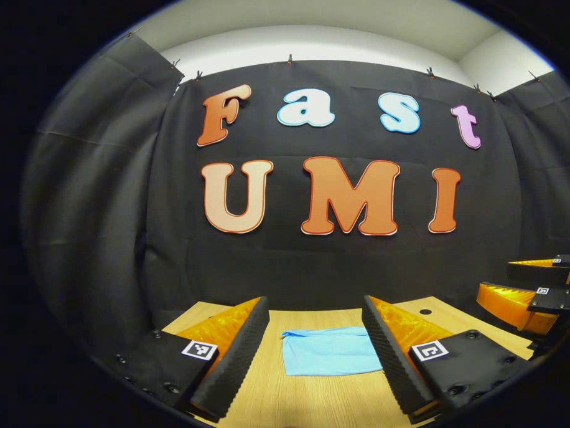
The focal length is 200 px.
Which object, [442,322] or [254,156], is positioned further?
[254,156]

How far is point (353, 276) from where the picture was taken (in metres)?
0.754

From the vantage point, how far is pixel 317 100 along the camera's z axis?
754mm

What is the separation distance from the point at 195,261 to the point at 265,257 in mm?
366

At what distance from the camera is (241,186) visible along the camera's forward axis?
822 mm

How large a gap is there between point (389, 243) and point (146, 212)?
3.802ft

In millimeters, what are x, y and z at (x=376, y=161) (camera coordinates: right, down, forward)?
(360, -240, 707)

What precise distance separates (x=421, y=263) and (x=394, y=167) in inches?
19.22

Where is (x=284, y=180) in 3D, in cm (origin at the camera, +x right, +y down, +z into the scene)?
(-0.3, -15.2, 78.6)

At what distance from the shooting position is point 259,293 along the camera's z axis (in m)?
0.828

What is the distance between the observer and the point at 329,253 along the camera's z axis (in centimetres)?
76.5

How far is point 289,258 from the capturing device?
794 millimetres

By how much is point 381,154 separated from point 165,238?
1.053 m

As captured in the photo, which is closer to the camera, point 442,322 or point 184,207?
point 442,322

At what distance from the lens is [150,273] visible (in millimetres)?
776

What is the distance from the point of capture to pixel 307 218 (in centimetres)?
77.3

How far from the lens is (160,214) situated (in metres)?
0.845

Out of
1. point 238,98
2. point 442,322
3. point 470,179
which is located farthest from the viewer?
point 238,98

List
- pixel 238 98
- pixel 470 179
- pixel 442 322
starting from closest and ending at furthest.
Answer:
pixel 442 322, pixel 470 179, pixel 238 98

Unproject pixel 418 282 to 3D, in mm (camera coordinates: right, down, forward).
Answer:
(592, 360, 704)

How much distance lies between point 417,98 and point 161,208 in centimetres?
138.9

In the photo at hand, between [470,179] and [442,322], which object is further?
[470,179]

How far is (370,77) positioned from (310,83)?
1.009 ft
